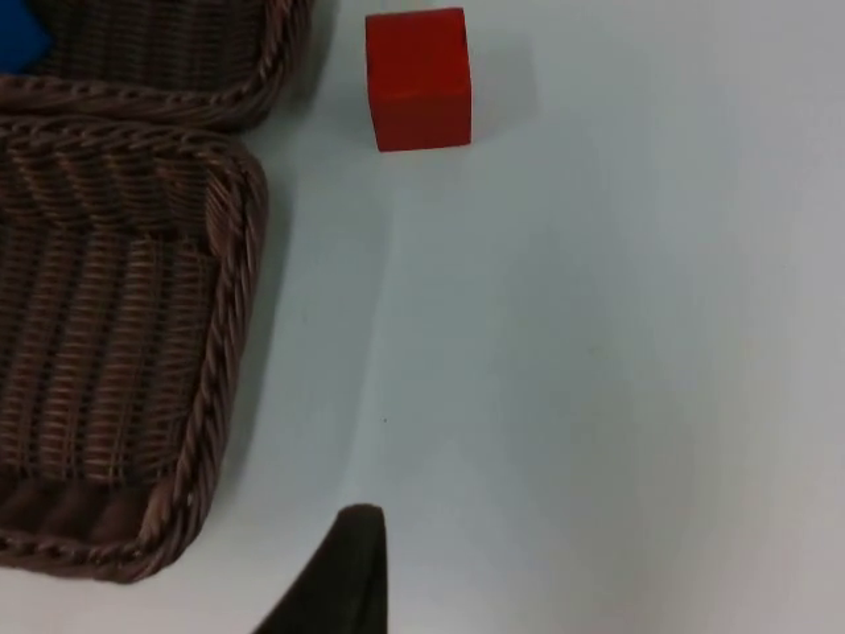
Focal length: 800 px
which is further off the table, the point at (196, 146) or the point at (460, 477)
the point at (196, 146)

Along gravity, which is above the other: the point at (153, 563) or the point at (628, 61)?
the point at (153, 563)

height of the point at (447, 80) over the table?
~49 millimetres

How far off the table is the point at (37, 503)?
~31 millimetres

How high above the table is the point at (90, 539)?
~55 millimetres

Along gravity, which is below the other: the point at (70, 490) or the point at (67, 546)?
the point at (70, 490)

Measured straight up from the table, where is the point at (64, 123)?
~64 millimetres

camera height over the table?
~377 millimetres

